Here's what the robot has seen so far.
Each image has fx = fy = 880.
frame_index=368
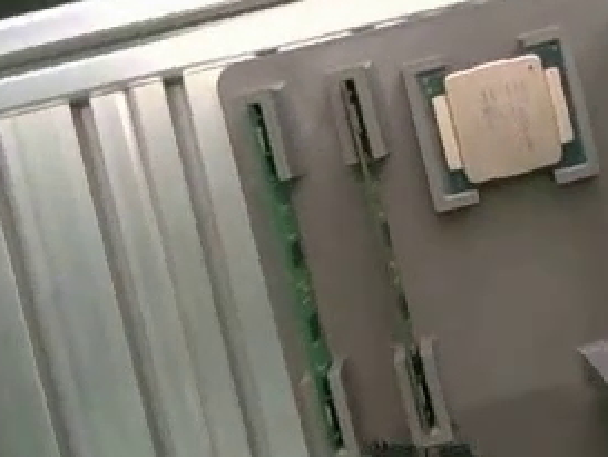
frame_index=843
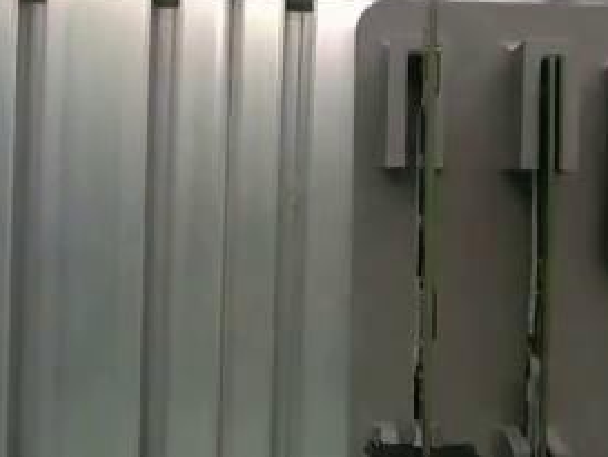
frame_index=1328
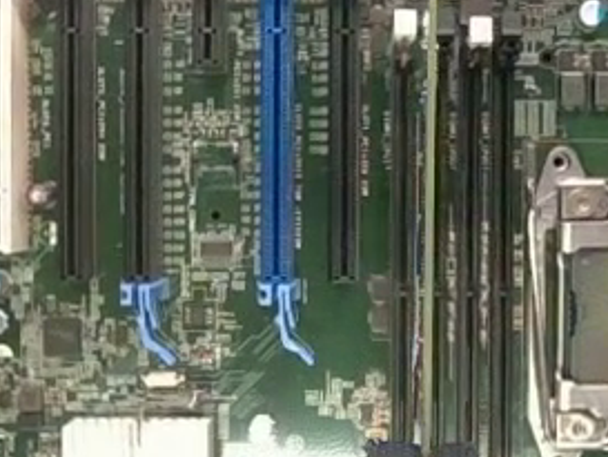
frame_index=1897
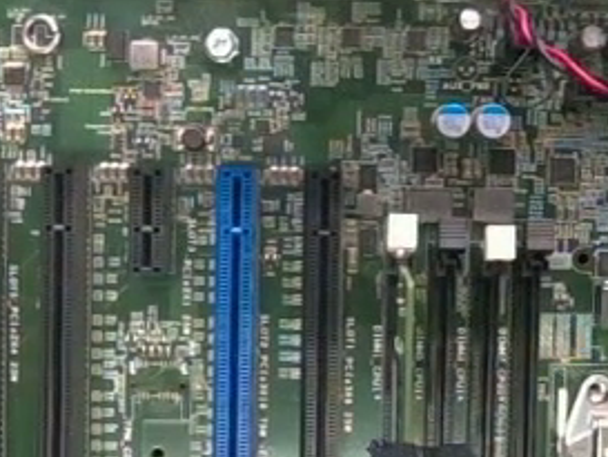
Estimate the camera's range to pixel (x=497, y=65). About 20.8 cm.
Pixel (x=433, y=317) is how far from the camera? It's about 21.1 cm away.
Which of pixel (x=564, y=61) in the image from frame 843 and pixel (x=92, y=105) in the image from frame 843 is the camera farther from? Pixel (x=92, y=105) in the image from frame 843.
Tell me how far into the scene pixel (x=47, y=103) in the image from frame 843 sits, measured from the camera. Pixel (x=47, y=103) in the image from frame 843 sits about 26.8 cm away.
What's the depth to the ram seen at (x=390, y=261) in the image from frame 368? It's 34.4 cm away.
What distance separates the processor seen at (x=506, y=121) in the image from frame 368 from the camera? The depth is 32.5 cm.
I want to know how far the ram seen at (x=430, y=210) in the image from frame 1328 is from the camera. Maybe 26.4 cm.
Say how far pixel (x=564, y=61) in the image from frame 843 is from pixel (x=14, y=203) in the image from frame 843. About 16.5 cm, straight-line.
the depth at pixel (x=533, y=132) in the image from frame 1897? 20.9 cm.
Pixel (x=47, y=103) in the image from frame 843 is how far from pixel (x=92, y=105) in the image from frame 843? I get 1.3 cm.
